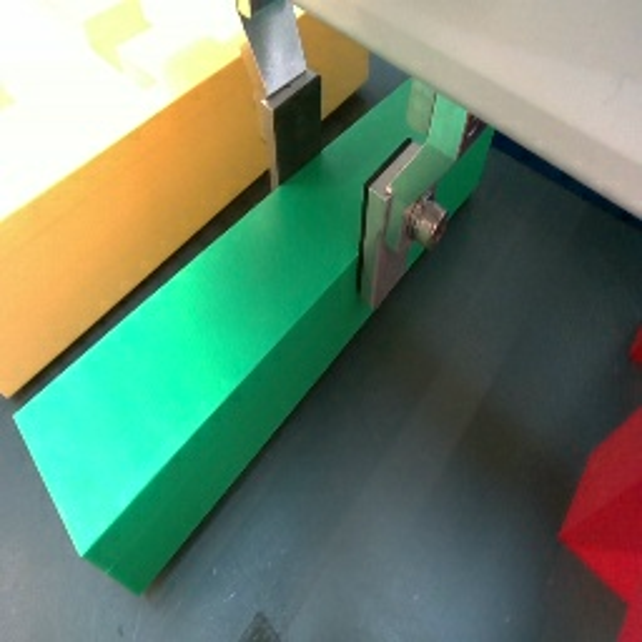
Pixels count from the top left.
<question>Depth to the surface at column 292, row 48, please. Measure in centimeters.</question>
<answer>around 14.2 cm</answer>
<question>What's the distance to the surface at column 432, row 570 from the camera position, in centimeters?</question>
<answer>around 12.3 cm</answer>
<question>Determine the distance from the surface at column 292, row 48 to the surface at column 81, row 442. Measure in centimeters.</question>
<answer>around 12.0 cm</answer>
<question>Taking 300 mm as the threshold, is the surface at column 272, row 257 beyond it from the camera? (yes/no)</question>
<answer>no</answer>
